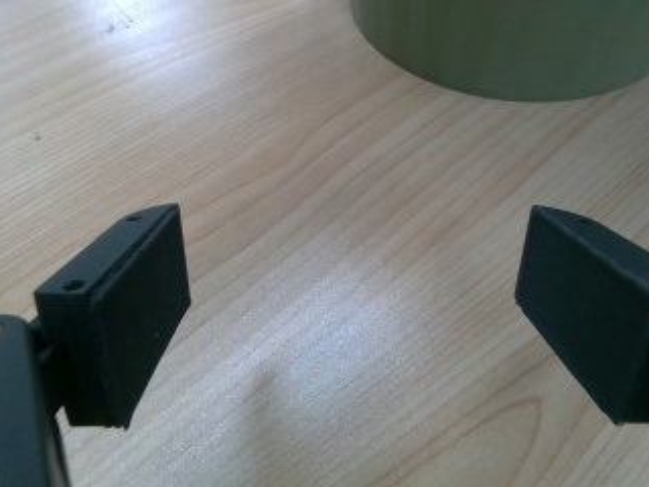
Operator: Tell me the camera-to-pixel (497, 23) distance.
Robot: About 0.16 m.
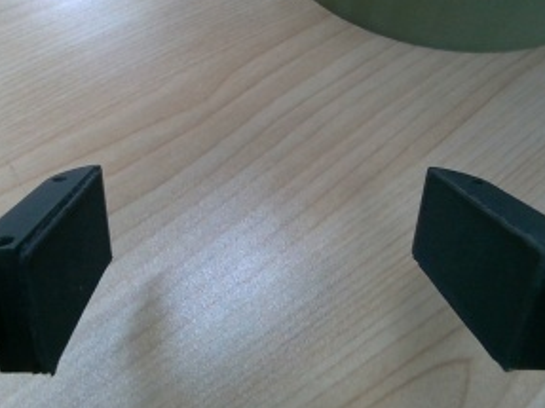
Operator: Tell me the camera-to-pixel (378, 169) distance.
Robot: About 0.15 m.
